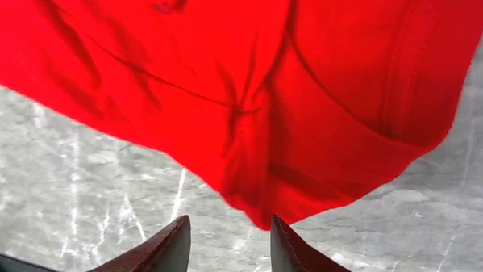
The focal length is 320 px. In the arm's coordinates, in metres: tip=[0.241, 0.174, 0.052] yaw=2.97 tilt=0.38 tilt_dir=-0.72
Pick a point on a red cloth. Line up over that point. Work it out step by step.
Red cloth: at (297, 100)
Spot straight below the gripper: (242, 197)
Gap right in the image ≈ 0.020 m
Gap up in the image ≈ 0.050 m
Image right, in the arm's axes = (cos(yaw), sin(yaw)) = (cos(2.97), sin(2.97)) = (-0.985, 0.171)
Image up, in the arm's axes = (-sin(yaw), cos(yaw)) = (-0.171, -0.985)
Move = gap right × image right + gap up × image up = 0.020 × (-0.985, 0.171) + 0.050 × (-0.171, -0.985) = (-0.028, -0.046) m
Target = tip + move = (0.241, 0.174) + (-0.028, -0.046) = (0.213, 0.128) m
Length of the move = √((-0.028)² + (-0.046)²) = 0.054 m
Lined up already (within 0.02 m)? 0.054 ≥ 0.02, so no
